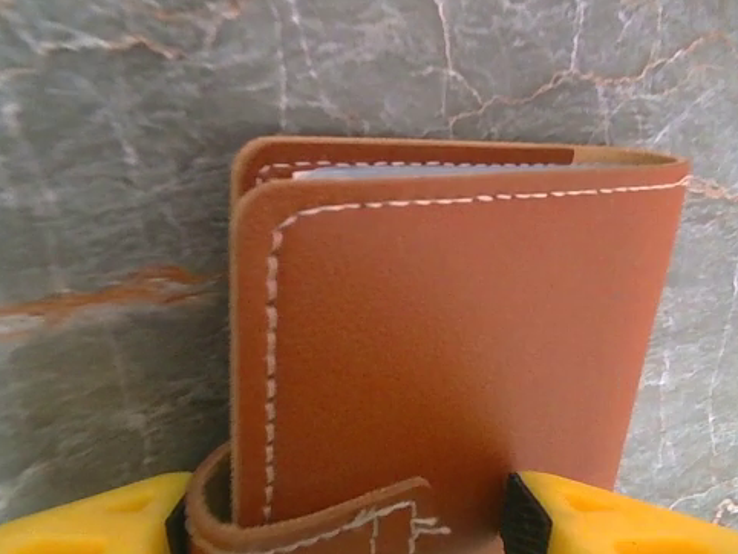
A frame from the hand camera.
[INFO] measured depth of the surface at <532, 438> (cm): 9.3
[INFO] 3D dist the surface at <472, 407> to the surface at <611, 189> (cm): 3.6
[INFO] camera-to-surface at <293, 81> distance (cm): 8.1
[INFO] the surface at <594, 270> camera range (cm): 8.8
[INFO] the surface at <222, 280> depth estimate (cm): 8.6
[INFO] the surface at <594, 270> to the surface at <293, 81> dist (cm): 5.1
